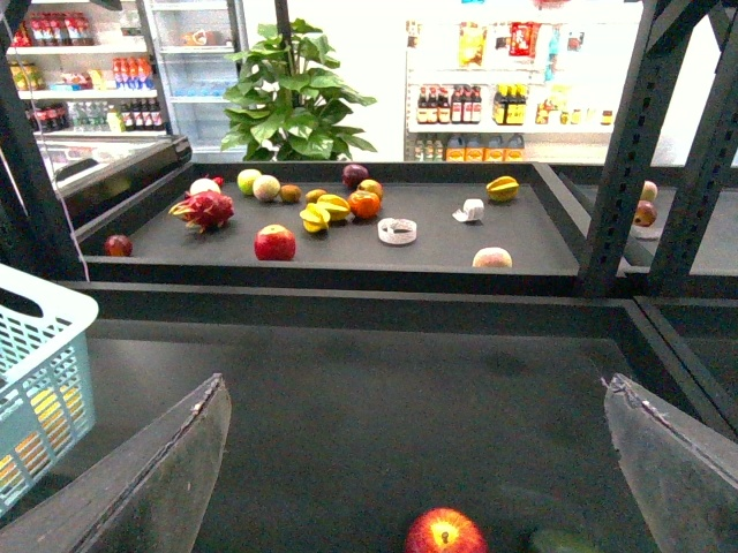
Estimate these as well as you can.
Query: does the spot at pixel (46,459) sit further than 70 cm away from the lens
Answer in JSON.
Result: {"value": false}
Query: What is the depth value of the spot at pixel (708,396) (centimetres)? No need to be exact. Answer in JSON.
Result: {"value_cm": 60}
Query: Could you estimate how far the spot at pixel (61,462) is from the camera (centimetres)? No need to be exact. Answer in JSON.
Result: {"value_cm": 56}
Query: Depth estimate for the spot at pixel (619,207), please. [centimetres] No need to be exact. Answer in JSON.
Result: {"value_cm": 72}
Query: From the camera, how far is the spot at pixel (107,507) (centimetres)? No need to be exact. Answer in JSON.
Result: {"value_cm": 6}
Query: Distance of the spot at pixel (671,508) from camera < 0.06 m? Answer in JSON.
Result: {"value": false}
